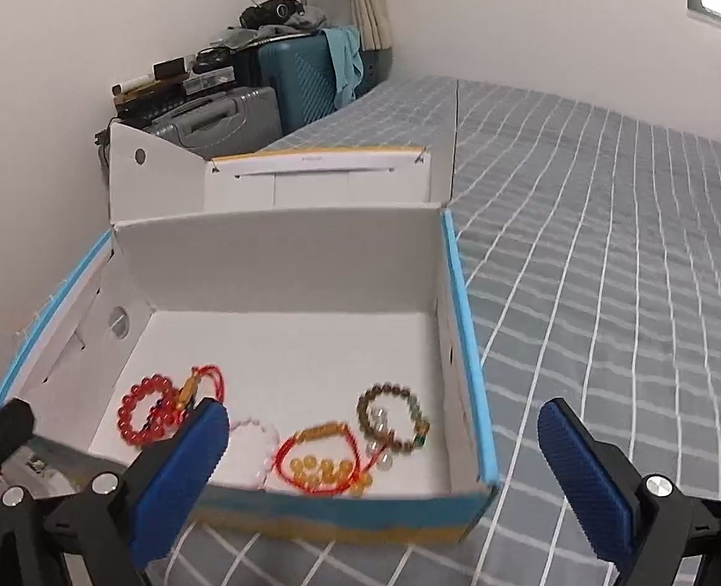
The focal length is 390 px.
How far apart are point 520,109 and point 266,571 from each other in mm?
1104

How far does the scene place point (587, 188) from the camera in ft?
2.03

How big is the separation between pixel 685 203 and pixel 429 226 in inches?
26.32

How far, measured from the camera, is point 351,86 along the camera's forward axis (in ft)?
3.50

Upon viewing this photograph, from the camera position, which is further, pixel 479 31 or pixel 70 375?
pixel 479 31

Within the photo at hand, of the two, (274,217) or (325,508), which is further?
(274,217)

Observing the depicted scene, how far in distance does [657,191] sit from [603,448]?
80.1 cm

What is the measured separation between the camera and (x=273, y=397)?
1.053 ft

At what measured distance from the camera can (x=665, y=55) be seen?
2.209ft

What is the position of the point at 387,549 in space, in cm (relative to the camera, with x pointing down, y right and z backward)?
(17.1, 1.5, -21.6)

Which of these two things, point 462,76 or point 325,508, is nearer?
point 325,508

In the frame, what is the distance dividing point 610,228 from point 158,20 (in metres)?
1.17

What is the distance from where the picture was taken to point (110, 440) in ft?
0.94

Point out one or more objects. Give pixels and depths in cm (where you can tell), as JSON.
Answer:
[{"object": "white box", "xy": [278, 259], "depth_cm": 35.4}, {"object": "bracelets", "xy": [324, 456]}]

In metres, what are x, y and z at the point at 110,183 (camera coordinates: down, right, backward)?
(-0.116, -0.268, -0.336)

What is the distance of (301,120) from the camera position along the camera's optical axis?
1.00 meters

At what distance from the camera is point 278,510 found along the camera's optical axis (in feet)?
0.56

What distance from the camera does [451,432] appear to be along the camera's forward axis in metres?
0.24
